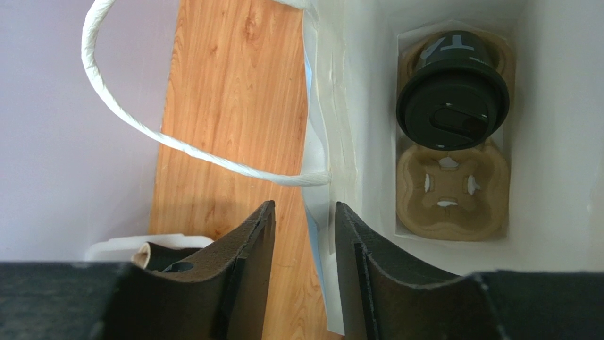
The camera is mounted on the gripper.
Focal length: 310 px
- If only the left half of the picture were kept, would the takeout coffee at 452,91 be cropped out?
- yes
- First claim: the takeout coffee at 452,91 is nearer the camera than the cardboard carrier at 452,187. Second claim: the cardboard carrier at 452,187 is nearer the camera than the takeout coffee at 452,91. Which is false, the second claim or the first claim?
- the second claim
- Could a small leftward step, from the camera's view, help line the gripper up with the cardboard carrier at 452,187?
- no
